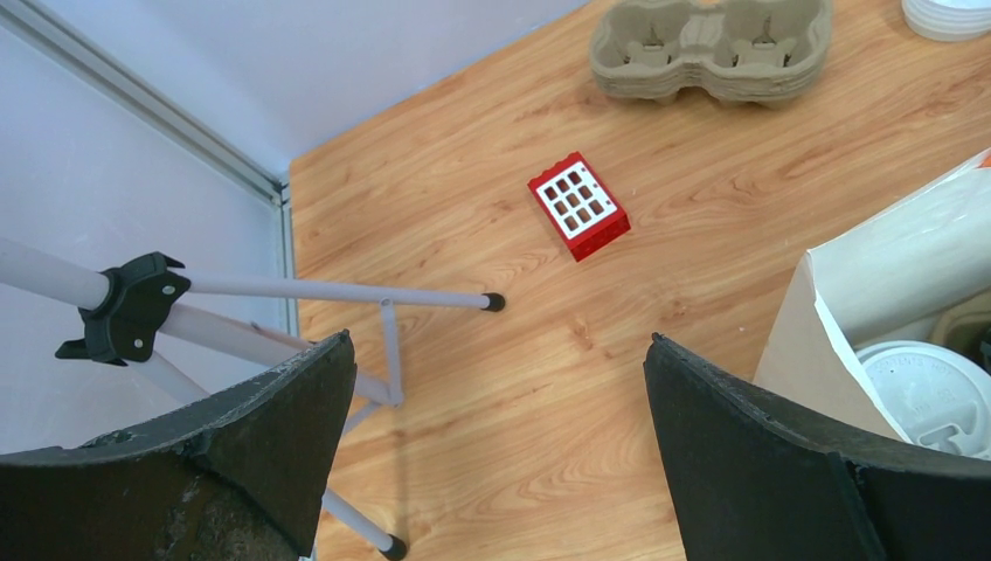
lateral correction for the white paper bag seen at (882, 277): right: 0.183 m
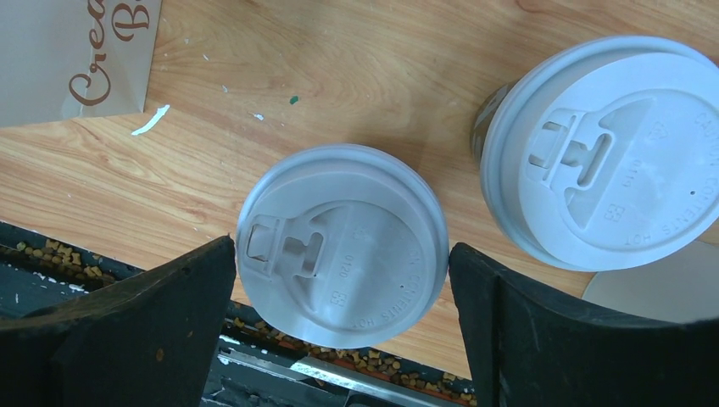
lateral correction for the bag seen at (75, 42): left: 0.119 m
